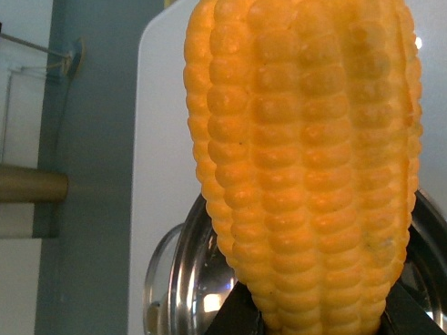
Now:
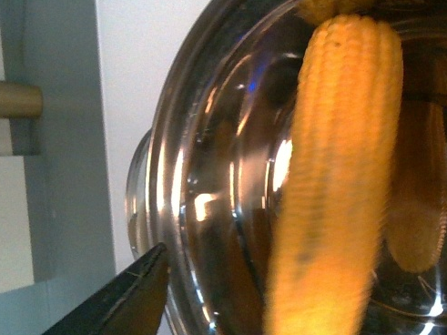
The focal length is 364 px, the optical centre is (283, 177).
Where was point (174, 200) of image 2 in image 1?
[188, 298]
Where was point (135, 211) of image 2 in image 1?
[152, 300]
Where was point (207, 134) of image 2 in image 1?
[213, 249]
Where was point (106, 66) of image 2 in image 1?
[138, 177]
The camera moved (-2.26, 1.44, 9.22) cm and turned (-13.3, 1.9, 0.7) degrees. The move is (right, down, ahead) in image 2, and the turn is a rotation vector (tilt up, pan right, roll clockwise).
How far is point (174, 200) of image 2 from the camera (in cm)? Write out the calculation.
Same point in image 1: (188, 298)
Lens distortion: small
Without the rotation = (188, 298) rotated by (13.3, -1.9, -0.7) degrees = (181, 211)
Disparity in y = 211 - 200 = 11 px
Pixels from centre = 211 - 177 = 34 px
Depth = (focal length * move down - pixels from centre * move ahead) / disparity = (364 * 1.44 - 34 * 9.22) / 11 = (524.16 - 313.48) / 11 = 210.68 / 11 = 19.2 cm
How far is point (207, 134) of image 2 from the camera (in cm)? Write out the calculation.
Same point in image 1: (213, 249)
Lens distortion: small
Without the rotation = (213, 249) rotated by (13.3, -1.9, -0.7) degrees = (202, 165)
Disparity in y = 165 - 134 = 31 px
Pixels from centre = 165 - 177 = -12 px
Depth = (focal length * move down - pixels from centre * move ahead) / disparity = (364 * 1.44 - (-12) * 9.22) / 31 = (524.16 - (-110.64)) / 31 = 634.8 / 31 = 20.5 cm
